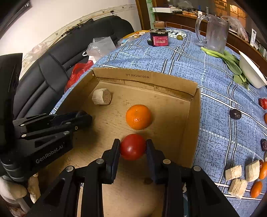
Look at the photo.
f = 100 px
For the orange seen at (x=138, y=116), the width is 3.5 centimetres.
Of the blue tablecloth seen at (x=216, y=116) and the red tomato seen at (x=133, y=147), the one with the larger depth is the blue tablecloth.
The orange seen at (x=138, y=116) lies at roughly 12.5 centimetres from the camera.
